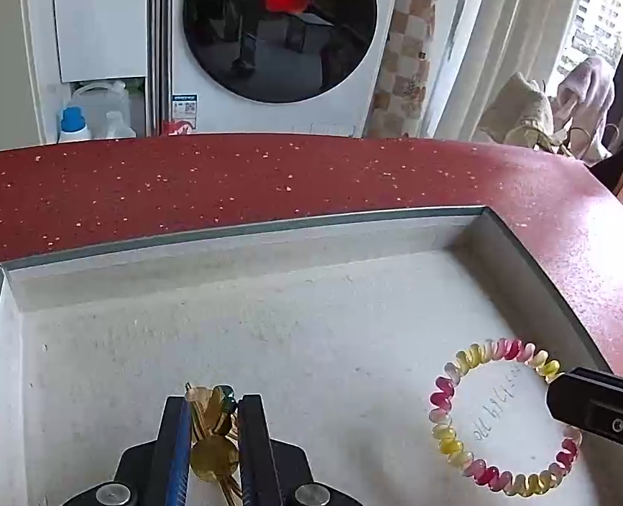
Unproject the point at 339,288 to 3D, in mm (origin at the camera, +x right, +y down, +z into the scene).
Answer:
(16, 19, 243)

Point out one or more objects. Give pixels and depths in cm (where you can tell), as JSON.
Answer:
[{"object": "yellow cord bracelet", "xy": [215, 455]}, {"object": "grey tray", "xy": [3, 351], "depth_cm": 14.9}]

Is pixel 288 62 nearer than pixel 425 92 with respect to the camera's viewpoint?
Yes

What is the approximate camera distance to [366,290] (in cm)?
24.7

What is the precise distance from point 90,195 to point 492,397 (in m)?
0.273

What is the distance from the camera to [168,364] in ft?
0.610

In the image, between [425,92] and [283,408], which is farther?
[425,92]

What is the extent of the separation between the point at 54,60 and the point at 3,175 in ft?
2.760

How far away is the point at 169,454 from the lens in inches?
3.40

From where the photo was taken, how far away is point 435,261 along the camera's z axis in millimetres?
281

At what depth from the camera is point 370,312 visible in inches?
9.28

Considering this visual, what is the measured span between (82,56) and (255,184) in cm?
92.5

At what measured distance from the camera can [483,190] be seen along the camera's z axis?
0.376 m

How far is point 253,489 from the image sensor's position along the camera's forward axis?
0.262 feet

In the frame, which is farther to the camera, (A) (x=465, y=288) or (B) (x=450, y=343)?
(A) (x=465, y=288)

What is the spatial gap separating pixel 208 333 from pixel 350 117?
46.09 inches

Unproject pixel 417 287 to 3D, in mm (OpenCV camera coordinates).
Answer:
(64, 19, 259)

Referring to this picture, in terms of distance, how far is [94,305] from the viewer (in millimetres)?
199
